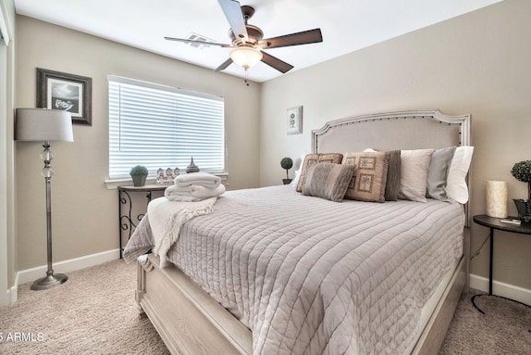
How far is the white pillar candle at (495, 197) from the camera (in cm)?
202.0
